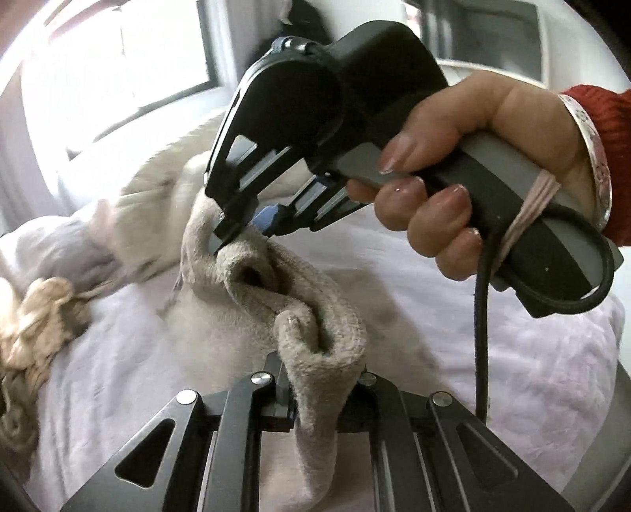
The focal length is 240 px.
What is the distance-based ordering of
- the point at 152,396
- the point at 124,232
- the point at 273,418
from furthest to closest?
the point at 124,232 > the point at 152,396 > the point at 273,418

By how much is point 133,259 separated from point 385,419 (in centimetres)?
43.4

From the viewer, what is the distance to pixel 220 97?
145.2 centimetres

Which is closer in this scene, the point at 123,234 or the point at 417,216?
the point at 417,216

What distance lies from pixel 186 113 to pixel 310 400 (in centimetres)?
201.6

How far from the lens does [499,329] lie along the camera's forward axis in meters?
0.23

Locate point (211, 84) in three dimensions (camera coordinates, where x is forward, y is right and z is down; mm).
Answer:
(1360, -843, -1449)

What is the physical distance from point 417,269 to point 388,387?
27.6cm

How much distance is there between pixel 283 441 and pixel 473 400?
0.626 feet

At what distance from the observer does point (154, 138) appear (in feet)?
4.15

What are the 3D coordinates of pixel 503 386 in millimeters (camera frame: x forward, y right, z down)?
(180, 202, 129)

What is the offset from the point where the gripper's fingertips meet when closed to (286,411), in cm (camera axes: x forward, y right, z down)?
(-6.0, -1.0, 1.3)

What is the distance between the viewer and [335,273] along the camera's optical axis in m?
0.34

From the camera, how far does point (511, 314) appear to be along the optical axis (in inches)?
9.21

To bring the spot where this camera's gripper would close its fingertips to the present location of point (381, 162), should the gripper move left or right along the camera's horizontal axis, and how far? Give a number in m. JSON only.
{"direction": "right", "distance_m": 0.022}

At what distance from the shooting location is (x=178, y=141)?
0.36m

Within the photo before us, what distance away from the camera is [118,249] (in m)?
0.32

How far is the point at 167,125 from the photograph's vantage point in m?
1.29

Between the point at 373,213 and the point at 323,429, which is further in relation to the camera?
the point at 373,213

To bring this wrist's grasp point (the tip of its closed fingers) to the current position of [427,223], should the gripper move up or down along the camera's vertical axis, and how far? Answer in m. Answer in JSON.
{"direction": "up", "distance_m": 0.049}

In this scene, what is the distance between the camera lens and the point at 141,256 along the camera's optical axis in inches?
13.14

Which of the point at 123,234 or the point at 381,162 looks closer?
the point at 381,162

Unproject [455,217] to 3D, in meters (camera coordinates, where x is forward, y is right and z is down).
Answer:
(0.067, 0.044, -0.016)

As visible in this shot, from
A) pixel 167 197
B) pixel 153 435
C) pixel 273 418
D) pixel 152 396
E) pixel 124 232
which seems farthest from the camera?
pixel 167 197

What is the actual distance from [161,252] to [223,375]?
9.80 inches

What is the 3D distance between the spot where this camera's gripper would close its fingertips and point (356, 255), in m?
0.24

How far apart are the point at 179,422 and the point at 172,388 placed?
249 millimetres
